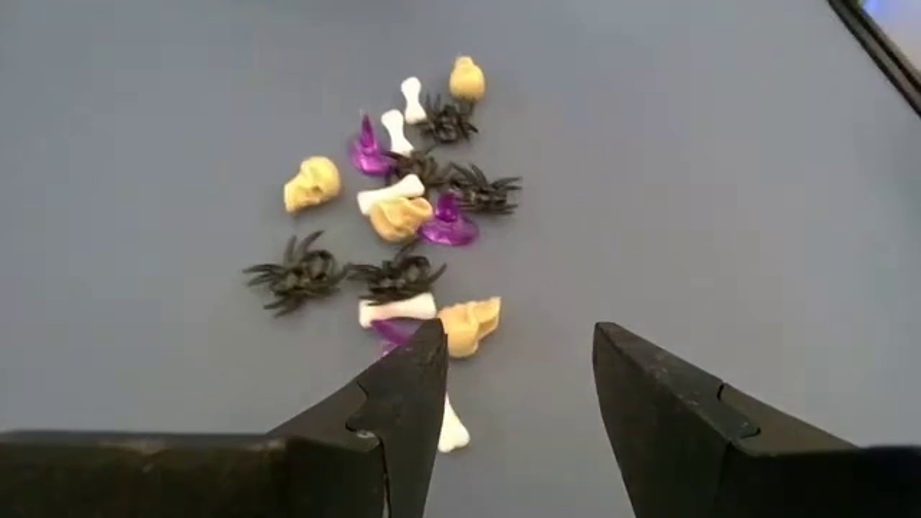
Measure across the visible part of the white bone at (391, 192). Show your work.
Actual size ≈ 2.5 cm
Endpoints: (358, 205), (420, 182)
Size in the image = √((420 - 358)² + (205 - 182)²) = 66 px
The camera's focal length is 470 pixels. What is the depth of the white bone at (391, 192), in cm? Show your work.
Depth = focal length × actual size / size in the image = 470 × 2.5 / 66 = 17.8 cm
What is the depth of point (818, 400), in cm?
15.3
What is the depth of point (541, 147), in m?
0.203
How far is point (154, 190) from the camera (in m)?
0.172
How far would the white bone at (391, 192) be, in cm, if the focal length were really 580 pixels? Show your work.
Depth = focal length × actual size / size in the image = 580 × 2.5 / 66 = 22.0 cm
